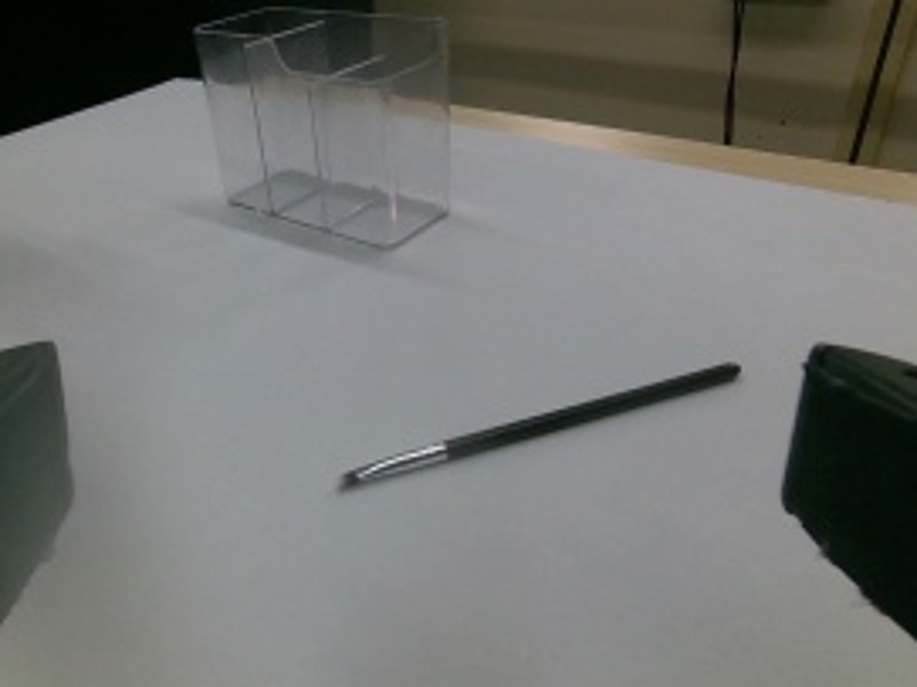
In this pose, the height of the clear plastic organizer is 99 mm.
